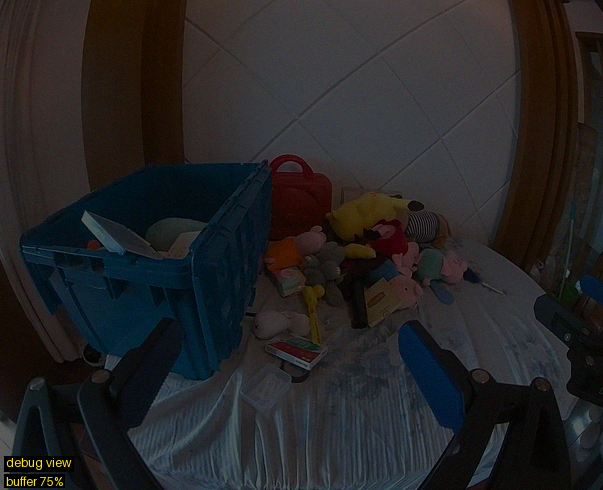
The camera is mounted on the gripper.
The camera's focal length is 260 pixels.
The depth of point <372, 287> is 655 mm.
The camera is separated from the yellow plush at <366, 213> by 758 mm.
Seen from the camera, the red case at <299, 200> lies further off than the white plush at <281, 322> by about 314 mm.
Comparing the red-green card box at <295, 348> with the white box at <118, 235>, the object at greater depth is the red-green card box.
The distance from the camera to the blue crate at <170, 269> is 259 mm.
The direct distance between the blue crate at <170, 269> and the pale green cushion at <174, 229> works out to 351 mm.
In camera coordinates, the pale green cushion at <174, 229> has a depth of 566 mm.
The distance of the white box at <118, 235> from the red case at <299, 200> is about 609 mm.
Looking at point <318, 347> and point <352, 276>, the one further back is point <352, 276>.
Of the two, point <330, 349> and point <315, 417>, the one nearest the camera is point <315, 417>.
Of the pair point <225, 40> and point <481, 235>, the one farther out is point <481, 235>.
